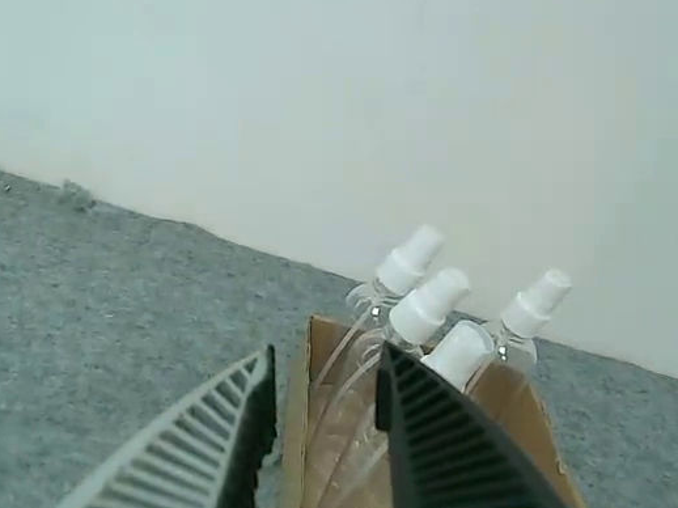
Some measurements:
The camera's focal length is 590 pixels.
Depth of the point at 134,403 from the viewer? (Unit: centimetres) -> 35.7cm, roughly.
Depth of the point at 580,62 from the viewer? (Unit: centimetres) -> 47.9cm, roughly.
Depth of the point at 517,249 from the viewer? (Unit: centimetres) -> 55.6cm, roughly.
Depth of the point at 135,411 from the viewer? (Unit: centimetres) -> 35.2cm, roughly.
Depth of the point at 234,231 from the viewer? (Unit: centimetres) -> 56.9cm, roughly.
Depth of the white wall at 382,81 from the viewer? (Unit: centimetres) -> 49.7cm, roughly.
